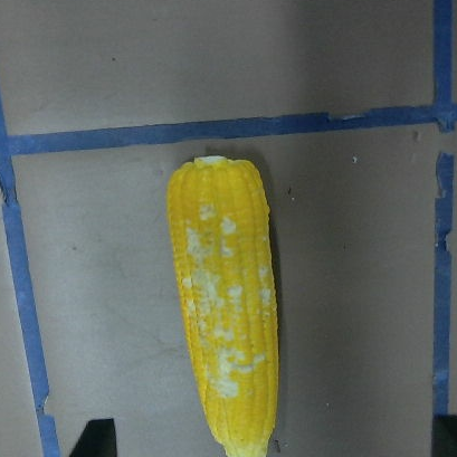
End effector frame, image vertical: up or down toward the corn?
up

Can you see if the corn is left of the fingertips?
Yes.

